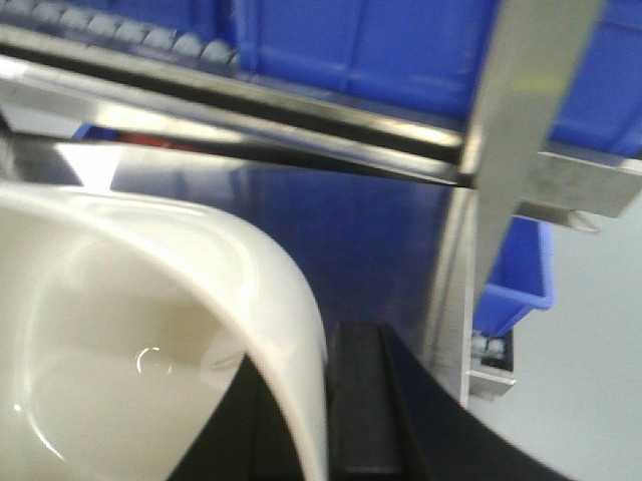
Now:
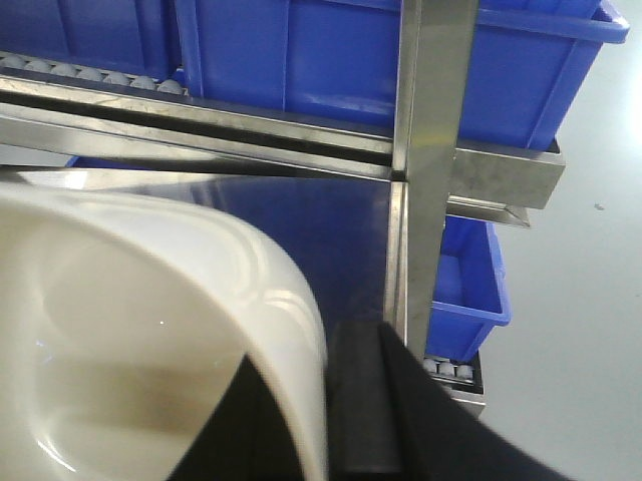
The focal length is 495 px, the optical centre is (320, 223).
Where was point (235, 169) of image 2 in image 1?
[285, 156]
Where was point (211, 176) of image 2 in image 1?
[258, 166]
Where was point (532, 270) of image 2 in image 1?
[573, 238]
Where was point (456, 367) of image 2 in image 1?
[488, 340]
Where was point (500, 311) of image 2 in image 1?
[542, 294]
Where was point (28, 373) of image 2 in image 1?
out of view
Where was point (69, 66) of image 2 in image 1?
[108, 19]
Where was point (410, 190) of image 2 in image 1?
[478, 200]
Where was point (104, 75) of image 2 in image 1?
[145, 33]
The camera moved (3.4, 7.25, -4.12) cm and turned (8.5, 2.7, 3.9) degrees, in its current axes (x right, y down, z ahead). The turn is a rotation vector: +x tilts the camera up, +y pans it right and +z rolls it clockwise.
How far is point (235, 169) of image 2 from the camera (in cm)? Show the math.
Same point in image 1: (285, 156)
Lens distortion: small
Without the rotation = (285, 156) rotated by (-8.5, -2.7, -3.9) degrees = (260, 233)
Disparity in y = 233 − 169 = 64 px
Pixels from centre = 233 − 223 = 10 px
Depth = (focal length × move down − pixels from centre × move ahead) ÷ disparity = (495 × 7.25 − 10 × (-4.12)) ÷ 64 = (3588.75 − (-41.2)) ÷ 64 = 3629.95 ÷ 64 = 56.7 cm
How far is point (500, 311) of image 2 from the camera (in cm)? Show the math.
Same point in image 1: (542, 294)
Lens distortion: small
Without the rotation = (542, 294) rotated by (-8.5, -2.7, -3.9) degrees = (528, 354)
Disparity in y = 354 − 311 = 43 px
Pixels from centre = 354 − 223 = 131 px
Depth = (focal length × move down − pixels from centre × move ahead) ÷ disparity = (495 × 7.25 − 131 × (-4.12)) ÷ 43 = (3588.75 − (-539.72)) ÷ 43 = 4128.47 ÷ 43 = 96.0 cm
